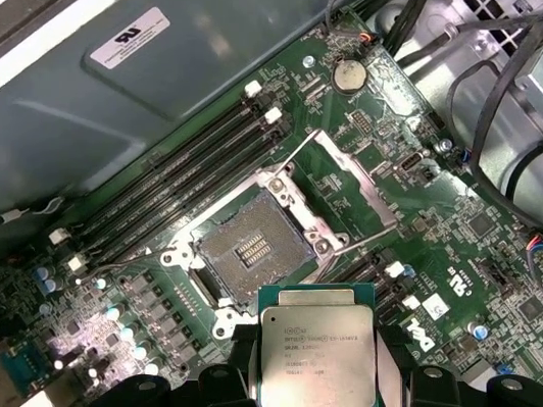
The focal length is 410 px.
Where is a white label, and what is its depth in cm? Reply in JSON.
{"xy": [139, 34], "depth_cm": 15.1}
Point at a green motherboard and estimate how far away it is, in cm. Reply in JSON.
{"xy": [445, 266], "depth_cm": 24.8}
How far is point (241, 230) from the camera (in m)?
0.251
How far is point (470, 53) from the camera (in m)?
0.270
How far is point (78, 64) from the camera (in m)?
0.143
